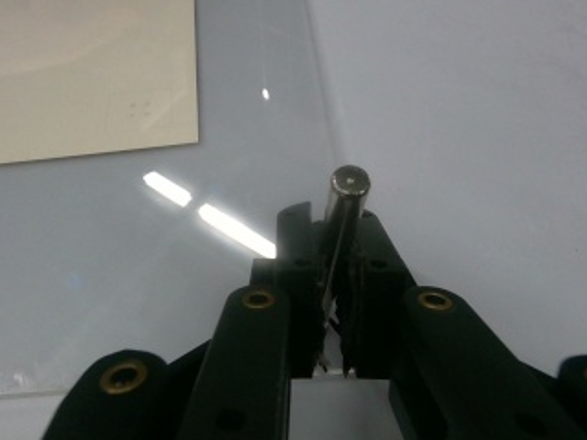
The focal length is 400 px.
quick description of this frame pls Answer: A dark gripper with brass-coloured rings at its joints holds a shiny metal pin over a pale surface, with a flat cream-coloured panel at the upper left.
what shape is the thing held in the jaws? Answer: It's a thin cylinder.
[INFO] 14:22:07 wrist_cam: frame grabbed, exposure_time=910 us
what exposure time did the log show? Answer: The log shows an exposure time of 910 us.
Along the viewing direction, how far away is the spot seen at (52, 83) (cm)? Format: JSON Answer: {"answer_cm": 17.8}
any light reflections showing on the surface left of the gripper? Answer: Yes, there are bright reflections on it.
